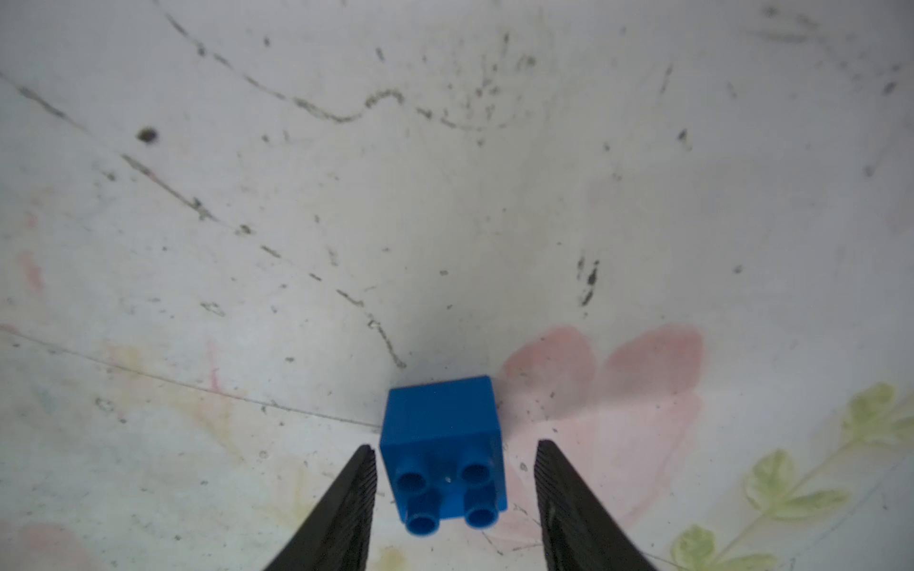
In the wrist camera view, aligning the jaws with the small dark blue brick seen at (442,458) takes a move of 0.3 cm left and 0.8 cm up.
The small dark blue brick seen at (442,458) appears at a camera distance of 8.7 cm.
